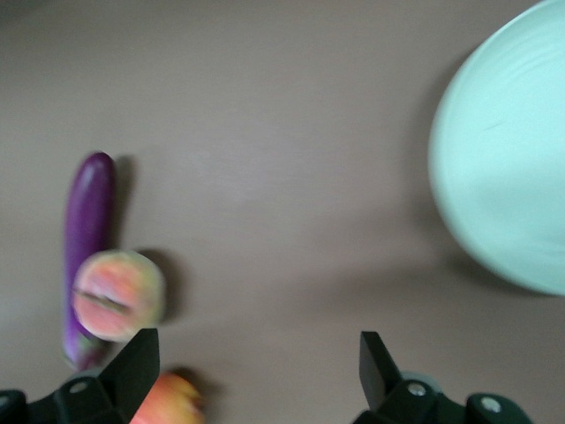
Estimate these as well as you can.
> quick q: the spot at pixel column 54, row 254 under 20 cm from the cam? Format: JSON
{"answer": false}
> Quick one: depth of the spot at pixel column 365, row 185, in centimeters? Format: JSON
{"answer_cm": 31.0}
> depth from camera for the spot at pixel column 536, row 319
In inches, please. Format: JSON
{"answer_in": 11.5}
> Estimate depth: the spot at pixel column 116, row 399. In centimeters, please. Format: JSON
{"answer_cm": 11.3}
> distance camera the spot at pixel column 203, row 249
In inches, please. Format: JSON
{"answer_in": 13.7}
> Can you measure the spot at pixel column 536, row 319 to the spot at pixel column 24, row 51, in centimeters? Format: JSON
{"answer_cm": 57.0}
